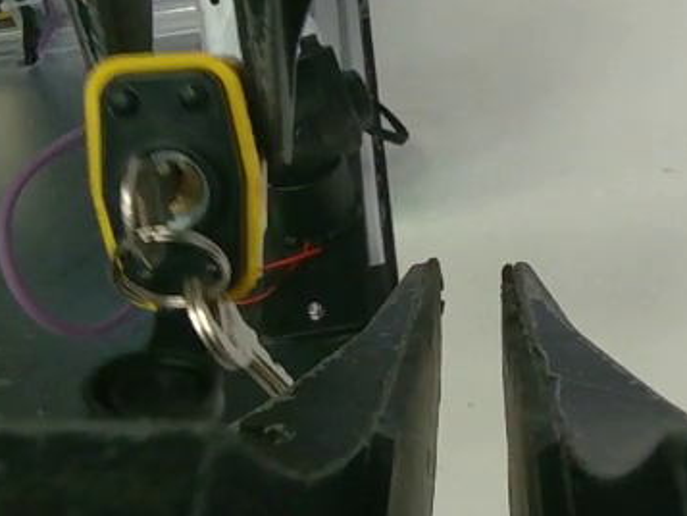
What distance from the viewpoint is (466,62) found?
68.5cm

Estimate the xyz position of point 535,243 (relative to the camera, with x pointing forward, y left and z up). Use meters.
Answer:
(0.552, -0.131, 0.010)

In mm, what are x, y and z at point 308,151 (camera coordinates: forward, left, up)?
(489, 18, 63)

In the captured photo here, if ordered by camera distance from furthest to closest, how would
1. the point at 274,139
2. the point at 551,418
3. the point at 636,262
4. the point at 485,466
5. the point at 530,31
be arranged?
the point at 530,31
the point at 636,262
the point at 485,466
the point at 274,139
the point at 551,418

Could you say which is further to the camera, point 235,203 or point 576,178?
point 576,178

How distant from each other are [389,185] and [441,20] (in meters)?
0.20

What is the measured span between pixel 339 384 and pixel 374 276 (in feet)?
1.53

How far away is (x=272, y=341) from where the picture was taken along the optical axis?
535 millimetres

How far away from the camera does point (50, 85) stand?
0.75 m

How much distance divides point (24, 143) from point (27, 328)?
0.19 m

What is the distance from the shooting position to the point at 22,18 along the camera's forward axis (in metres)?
0.78

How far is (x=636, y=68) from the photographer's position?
2.116 feet

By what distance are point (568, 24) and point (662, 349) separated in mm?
334

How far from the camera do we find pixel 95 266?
607 millimetres

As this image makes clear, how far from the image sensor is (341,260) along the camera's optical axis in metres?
0.56

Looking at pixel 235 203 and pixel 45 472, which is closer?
pixel 45 472

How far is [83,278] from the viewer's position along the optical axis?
60.2 centimetres

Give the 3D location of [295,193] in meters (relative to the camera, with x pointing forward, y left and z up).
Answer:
(0.535, 0.028, 0.041)

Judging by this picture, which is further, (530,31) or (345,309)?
(530,31)

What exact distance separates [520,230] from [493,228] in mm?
19

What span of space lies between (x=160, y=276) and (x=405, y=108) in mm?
519

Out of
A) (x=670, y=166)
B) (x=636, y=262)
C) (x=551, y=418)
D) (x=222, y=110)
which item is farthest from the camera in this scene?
(x=670, y=166)

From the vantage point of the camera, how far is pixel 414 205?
0.59 meters
